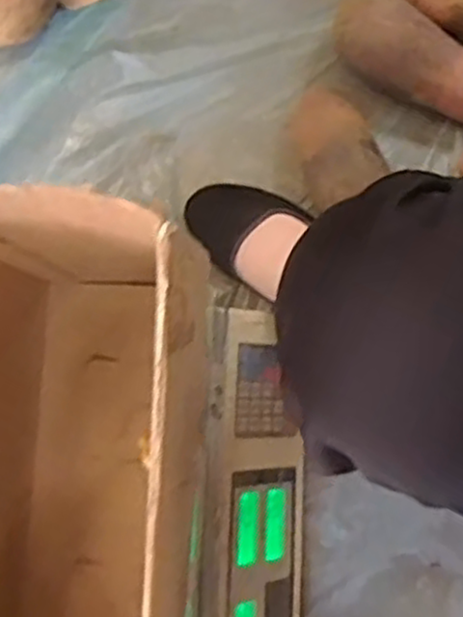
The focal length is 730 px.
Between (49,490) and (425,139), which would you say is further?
(425,139)

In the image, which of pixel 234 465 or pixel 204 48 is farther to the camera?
pixel 204 48

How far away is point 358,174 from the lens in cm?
64.1

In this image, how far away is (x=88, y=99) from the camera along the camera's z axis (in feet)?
2.342

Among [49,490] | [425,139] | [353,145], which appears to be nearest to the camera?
[49,490]

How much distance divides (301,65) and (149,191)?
200 millimetres

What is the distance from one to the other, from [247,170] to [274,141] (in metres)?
0.040

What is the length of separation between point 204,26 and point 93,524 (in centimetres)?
47.9

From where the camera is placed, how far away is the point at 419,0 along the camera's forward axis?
656 millimetres

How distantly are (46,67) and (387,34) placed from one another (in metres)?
0.335

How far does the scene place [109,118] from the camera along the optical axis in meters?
0.714

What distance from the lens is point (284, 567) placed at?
65.1cm

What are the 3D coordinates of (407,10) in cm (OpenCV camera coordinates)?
(16.2, -27.4, 64.1)

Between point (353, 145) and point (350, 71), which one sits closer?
point (353, 145)

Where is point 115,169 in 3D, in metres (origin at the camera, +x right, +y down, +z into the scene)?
(-0.114, -0.137, 0.715)

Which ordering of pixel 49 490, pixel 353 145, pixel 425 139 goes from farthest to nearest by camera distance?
pixel 425 139, pixel 353 145, pixel 49 490

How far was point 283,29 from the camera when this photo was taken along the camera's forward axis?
72.3 centimetres

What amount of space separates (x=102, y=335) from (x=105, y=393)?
0.047 m

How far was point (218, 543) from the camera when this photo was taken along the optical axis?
60.3cm

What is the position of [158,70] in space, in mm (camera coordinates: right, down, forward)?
(-74, -239, 720)

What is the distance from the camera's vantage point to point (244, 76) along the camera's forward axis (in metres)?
0.720

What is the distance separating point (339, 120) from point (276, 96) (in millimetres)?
107

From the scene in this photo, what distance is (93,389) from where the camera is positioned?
0.591 m
